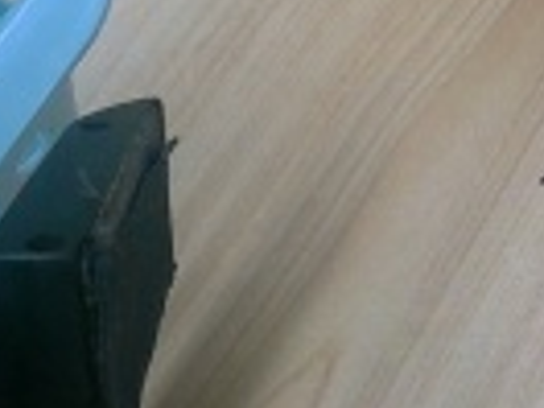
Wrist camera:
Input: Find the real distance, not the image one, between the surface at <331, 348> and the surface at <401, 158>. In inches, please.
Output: 2 in
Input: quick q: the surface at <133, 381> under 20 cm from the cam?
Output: Yes
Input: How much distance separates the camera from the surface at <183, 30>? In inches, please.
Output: 8 in
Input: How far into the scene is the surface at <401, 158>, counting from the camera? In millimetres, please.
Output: 197 mm
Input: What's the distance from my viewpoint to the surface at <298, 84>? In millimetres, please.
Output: 201 mm
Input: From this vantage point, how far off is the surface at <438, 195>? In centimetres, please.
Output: 20 cm
